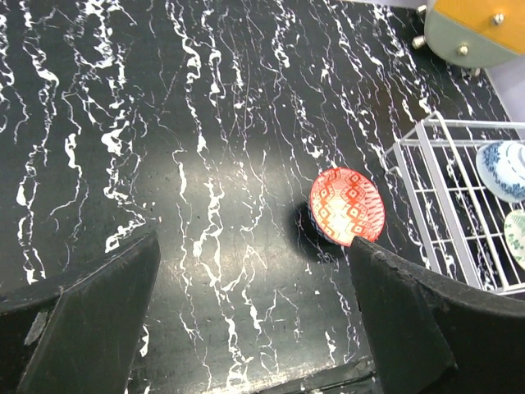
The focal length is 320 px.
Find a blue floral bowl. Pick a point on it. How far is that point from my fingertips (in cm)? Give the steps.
Where the fingertips would meet: at (252, 240), depth ≈ 14.9 cm
Blue floral bowl: at (500, 160), depth ≈ 54.1 cm
Forward = object depth - fingertip depth = 54.1 - 14.9 = 39.2 cm
Right of the fingertips ≈ 41.8 cm
Down from the fingertips ≈ -8.5 cm
Total distance = √(forward² + right² + down²) = √(39.2² + 41.8² + (-8.5)²) = 57.9 cm
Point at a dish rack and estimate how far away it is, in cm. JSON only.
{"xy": [462, 256], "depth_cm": 42.5}
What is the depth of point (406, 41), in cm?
73.0
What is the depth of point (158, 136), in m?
0.473
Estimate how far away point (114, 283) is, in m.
0.102
